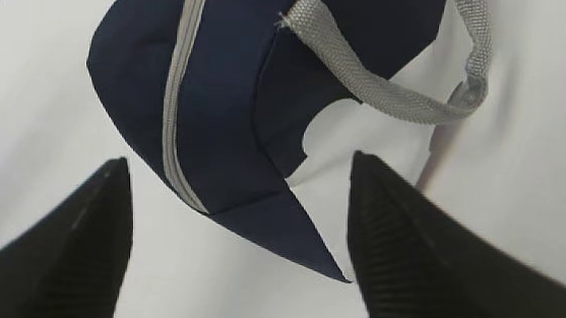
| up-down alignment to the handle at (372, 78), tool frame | down by 2 cm |
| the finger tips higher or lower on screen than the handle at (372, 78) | lower |
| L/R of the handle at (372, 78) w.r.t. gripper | right |
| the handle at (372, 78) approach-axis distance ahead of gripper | 12 cm |
